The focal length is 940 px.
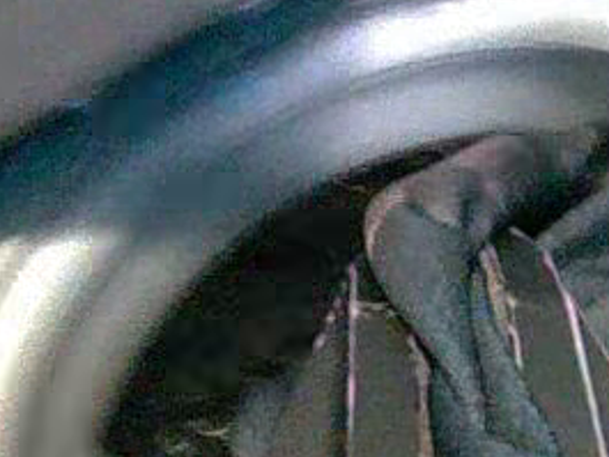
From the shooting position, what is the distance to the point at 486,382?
0.255 feet

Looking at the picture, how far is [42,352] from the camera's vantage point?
40.5cm

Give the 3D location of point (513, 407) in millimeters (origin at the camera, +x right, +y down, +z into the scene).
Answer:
(17, 14, 76)

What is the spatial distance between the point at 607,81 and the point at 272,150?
6.47 inches

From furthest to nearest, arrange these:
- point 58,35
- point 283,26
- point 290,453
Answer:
1. point 283,26
2. point 58,35
3. point 290,453

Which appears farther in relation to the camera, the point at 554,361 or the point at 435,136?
the point at 435,136

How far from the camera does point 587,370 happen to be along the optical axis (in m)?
0.08

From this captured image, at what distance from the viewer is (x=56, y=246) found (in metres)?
0.41

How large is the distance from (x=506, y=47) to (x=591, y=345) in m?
0.38

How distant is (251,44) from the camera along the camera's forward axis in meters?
0.41

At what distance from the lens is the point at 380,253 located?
0.293 feet

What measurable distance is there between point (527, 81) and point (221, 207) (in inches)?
6.37

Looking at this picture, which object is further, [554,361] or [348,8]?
[348,8]

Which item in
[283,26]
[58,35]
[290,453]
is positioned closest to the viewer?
[290,453]

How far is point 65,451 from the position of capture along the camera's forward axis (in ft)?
1.35

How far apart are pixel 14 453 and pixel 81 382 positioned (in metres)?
0.05

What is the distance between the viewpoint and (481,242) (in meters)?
0.09

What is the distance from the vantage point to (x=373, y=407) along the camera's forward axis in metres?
0.08

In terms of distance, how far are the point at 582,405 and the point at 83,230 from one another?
35.9cm

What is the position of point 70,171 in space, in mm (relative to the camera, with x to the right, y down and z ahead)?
(-100, -25, 399)

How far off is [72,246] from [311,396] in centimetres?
34.7

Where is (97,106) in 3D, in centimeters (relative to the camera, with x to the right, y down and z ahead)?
(-8.7, -5.2, 39.1)

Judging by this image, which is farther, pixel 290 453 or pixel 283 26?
pixel 283 26
